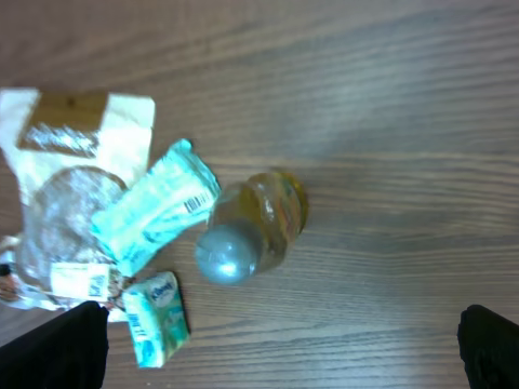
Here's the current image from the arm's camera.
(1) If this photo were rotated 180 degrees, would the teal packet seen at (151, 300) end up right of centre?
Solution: yes
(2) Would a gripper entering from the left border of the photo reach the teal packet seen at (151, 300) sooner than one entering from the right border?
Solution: yes
